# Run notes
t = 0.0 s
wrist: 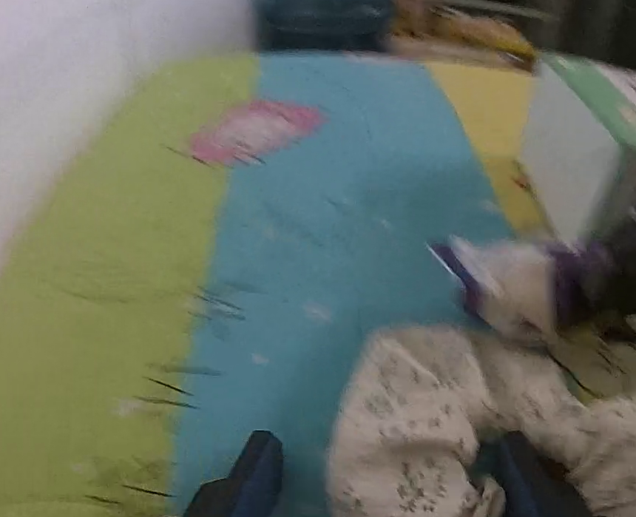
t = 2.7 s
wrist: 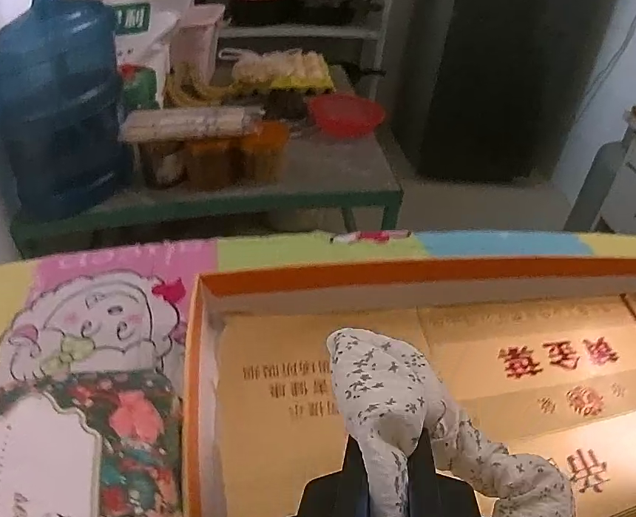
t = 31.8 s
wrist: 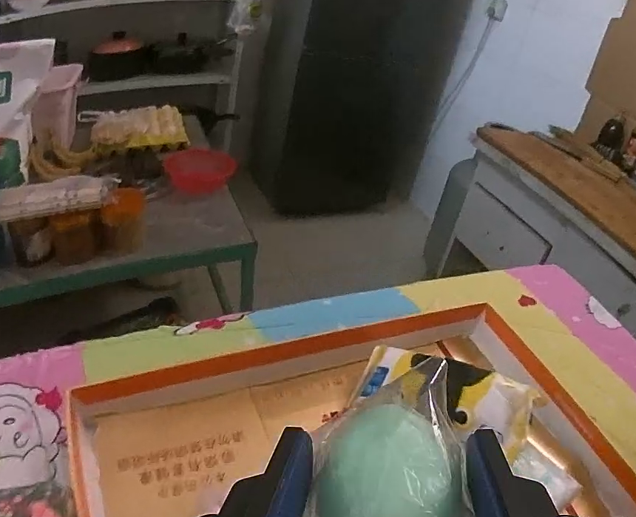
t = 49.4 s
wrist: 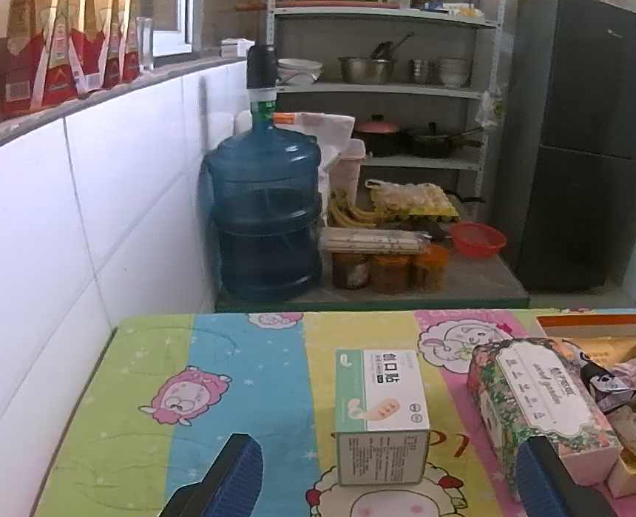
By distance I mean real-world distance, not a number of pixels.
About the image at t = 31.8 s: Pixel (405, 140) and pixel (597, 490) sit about 78.1 inches from each other.
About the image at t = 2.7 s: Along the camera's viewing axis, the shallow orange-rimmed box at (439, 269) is 8.8 inches out.
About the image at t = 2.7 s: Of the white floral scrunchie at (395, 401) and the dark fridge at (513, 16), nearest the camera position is the white floral scrunchie.
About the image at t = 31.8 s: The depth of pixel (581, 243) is 33.4 inches.
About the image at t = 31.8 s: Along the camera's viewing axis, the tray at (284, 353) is 10.8 inches out.
